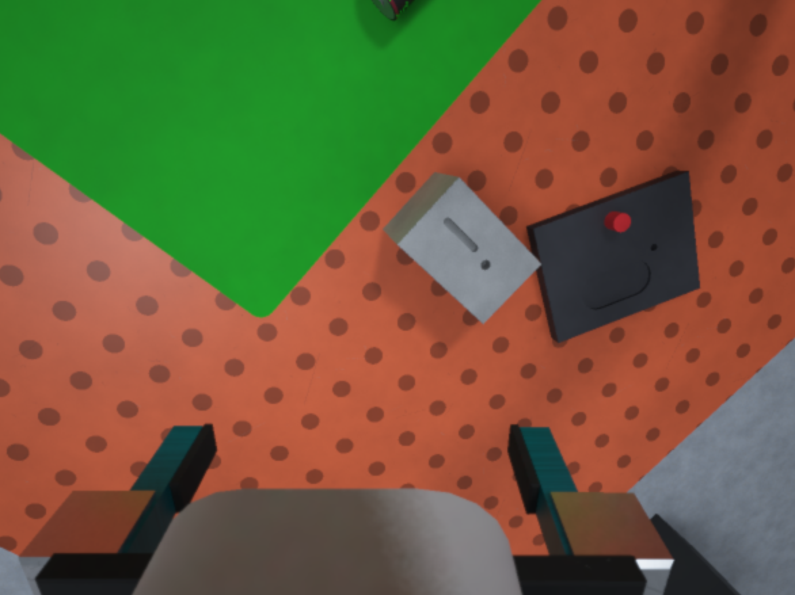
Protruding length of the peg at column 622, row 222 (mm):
13
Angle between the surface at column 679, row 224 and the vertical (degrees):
90
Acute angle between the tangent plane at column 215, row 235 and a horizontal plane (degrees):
0
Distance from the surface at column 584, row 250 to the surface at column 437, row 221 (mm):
153
